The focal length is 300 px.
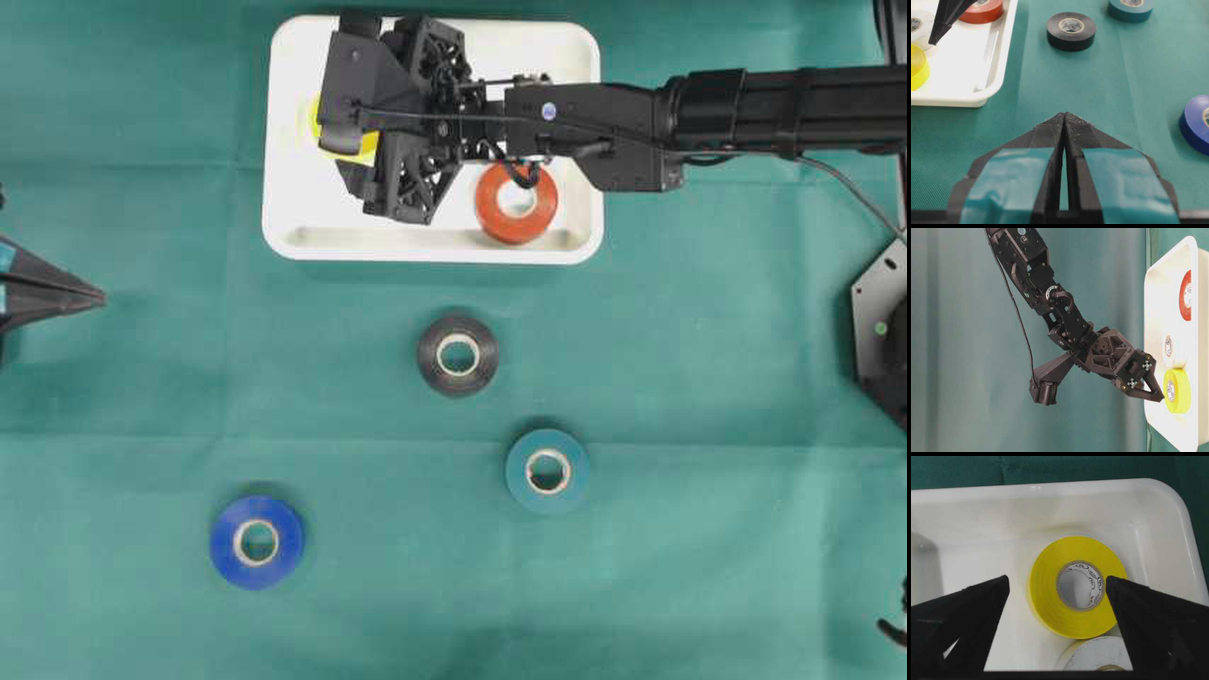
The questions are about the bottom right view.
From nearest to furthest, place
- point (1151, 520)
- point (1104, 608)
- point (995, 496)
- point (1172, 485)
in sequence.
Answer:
point (995, 496) < point (1104, 608) < point (1151, 520) < point (1172, 485)

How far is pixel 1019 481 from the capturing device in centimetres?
23.7

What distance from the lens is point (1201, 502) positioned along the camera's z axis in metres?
0.272

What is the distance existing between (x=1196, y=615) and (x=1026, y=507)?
0.465ft

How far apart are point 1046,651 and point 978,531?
100 mm

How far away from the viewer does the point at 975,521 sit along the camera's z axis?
207mm

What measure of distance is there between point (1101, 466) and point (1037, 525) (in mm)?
80

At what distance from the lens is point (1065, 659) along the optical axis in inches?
8.34

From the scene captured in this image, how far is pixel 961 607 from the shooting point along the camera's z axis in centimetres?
10.2

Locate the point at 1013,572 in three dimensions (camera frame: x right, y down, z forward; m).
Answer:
(-0.033, 0.000, 0.228)

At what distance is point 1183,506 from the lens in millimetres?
224

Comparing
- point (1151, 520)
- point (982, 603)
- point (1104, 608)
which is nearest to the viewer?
point (982, 603)

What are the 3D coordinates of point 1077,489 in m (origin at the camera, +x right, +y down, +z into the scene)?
(0.013, -0.057, 0.206)

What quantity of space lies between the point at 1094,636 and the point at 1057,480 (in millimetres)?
125

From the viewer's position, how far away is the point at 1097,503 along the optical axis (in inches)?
8.66

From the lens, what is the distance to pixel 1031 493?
197mm

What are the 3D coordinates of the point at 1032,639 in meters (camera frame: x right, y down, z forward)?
(-0.018, 0.049, 0.222)

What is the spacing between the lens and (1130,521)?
9.92 inches

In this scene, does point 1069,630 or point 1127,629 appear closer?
point 1127,629

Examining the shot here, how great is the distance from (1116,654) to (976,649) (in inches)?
4.68

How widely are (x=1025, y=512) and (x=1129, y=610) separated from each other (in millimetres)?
115

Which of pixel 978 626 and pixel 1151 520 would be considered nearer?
pixel 978 626

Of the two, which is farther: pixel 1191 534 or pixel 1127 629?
pixel 1191 534
